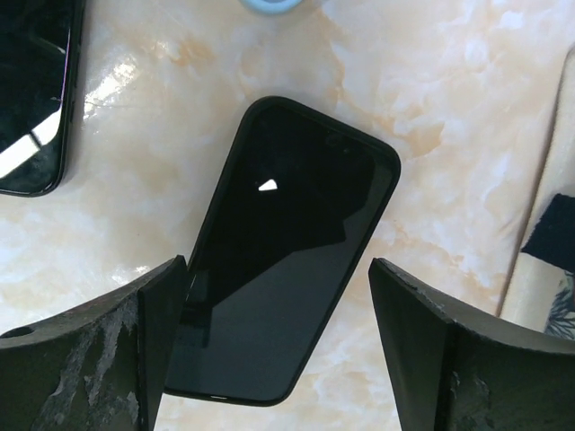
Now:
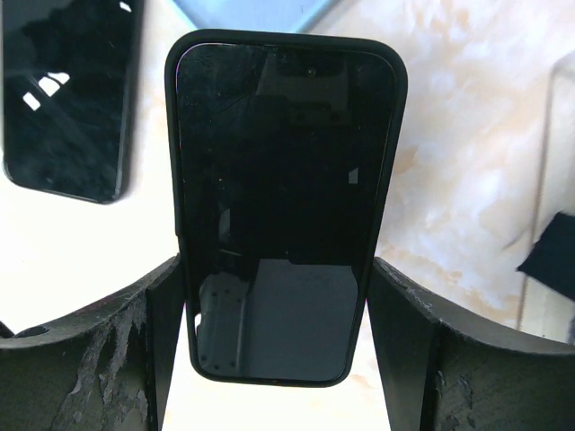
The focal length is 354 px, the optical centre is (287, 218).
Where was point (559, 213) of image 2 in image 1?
[558, 194]
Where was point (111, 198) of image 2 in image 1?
[45, 190]
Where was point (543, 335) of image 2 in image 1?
[527, 308]
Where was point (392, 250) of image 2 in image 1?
[405, 238]
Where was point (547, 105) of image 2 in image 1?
[558, 87]
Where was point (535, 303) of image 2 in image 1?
[520, 280]
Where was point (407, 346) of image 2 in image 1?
on the gripper
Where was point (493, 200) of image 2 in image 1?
[500, 182]
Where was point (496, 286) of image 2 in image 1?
[489, 266]
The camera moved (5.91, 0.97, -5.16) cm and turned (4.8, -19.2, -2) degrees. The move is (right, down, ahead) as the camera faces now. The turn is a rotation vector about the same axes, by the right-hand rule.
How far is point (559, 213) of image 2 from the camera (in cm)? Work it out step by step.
Same point in image 1: (558, 194)
Lens distortion: small
Corrected for the turn = (558, 194) rotated by (-4.8, 19.2, 2) degrees = (824, 236)
Shift in x = 824 - 559 = 265 px
Pixels from centre = 824 - 287 = 537 px
Depth = (focal length × move right - pixels from centre × move ahead) / shift = (354 × 5.91 - 537 × (-5.16)) / 265 = (2092.14 - (-2770.92)) / 265 = 4863.06 / 265 = 18.4 cm
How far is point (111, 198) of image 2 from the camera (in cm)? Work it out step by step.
Same point in image 1: (45, 190)
Lens distortion: small
Corrected for the turn = (45, 190) rotated by (-4.8, 19.2, 2) degrees = (192, 217)
Shift in x = 192 - 111 = 81 px
Pixels from centre = 192 - 287 = -95 px
Depth = (focal length × move right - pixels from centre × move ahead) / shift = (354 × 5.91 - (-95) × (-5.16)) / 81 = (2092.14 - 490.2) / 81 = 1601.94 / 81 = 19.8 cm
